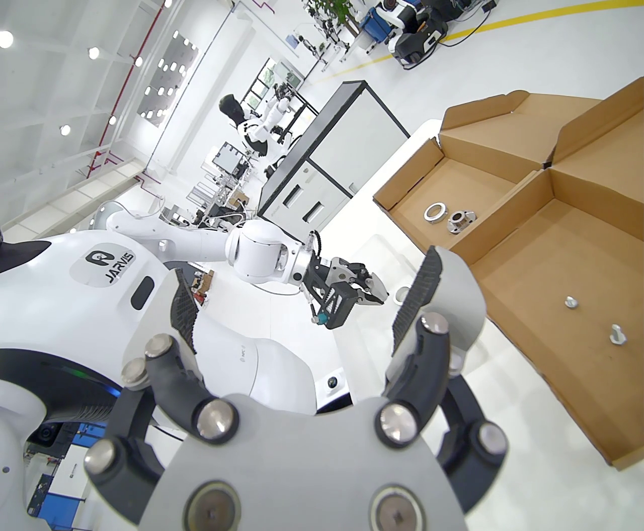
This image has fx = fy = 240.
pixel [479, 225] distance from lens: 38 centimetres
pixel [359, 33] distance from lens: 396 centimetres
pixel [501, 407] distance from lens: 29 centimetres
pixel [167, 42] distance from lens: 409 centimetres
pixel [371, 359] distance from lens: 49 centimetres
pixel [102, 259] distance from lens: 35 centimetres
